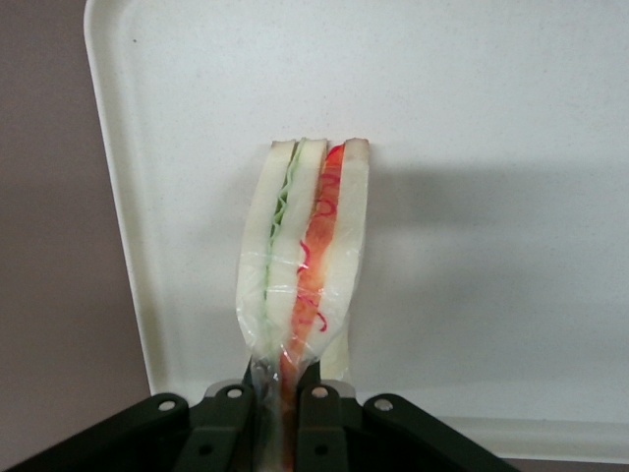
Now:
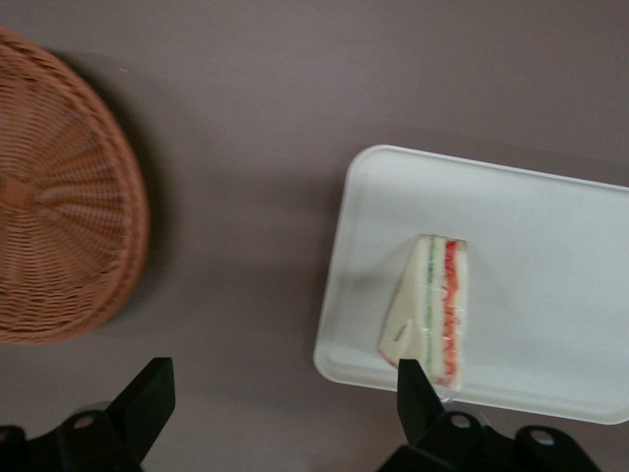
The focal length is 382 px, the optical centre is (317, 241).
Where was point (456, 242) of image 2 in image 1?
[345, 145]
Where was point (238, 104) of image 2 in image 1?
out of view
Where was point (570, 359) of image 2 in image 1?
out of view
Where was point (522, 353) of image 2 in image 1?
[535, 351]
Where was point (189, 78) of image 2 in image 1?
out of view
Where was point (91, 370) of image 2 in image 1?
out of view
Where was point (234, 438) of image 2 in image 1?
out of view
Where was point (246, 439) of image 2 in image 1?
out of view
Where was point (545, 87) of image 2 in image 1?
out of view
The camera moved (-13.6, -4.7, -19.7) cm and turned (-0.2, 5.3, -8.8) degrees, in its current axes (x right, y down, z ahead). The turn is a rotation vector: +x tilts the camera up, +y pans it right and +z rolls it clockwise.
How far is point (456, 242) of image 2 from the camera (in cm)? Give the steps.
Match in image 1: (345, 145)
Lens distortion: small
With the camera's turn undone = (345, 145) rotated by (0.2, -5.3, 8.8) degrees = (324, 147)
Parallax in x = 324 − 456 = -132 px
Pixels from centre = 324 − 317 = 7 px
Depth = (focal length × move right − pixels from centre × move ahead) / parallax = (382 × (-13.6) − 7 × (-19.7)) / (-132) = (-5195.2 − (-137.9)) / (-132) = -5057.3 / (-132) = 38.3 cm
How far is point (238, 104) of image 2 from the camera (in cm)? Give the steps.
Match in image 1: out of view, so can't triangulate
Depth ≈ 35.8 cm
